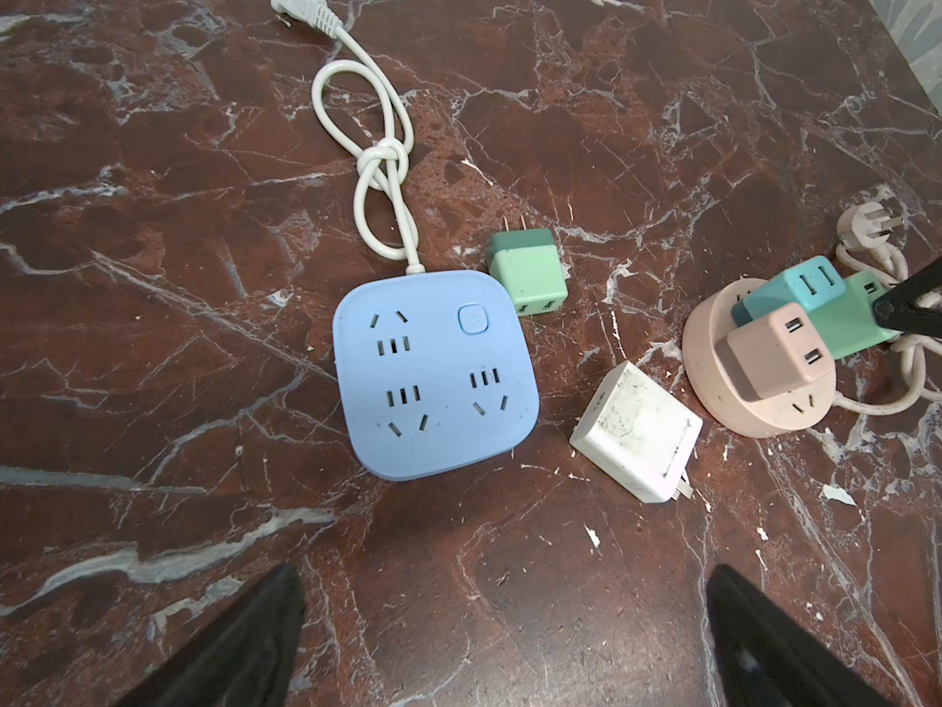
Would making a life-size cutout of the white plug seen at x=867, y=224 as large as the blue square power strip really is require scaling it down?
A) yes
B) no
B
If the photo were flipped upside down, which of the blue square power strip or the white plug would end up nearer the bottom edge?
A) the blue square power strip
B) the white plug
B
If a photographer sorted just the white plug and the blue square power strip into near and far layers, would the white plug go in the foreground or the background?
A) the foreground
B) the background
B
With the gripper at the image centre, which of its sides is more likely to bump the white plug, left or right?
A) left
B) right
B
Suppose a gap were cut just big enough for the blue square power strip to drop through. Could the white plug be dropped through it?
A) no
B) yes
B
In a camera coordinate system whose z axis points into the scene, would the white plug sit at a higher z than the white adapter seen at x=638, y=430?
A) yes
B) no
A
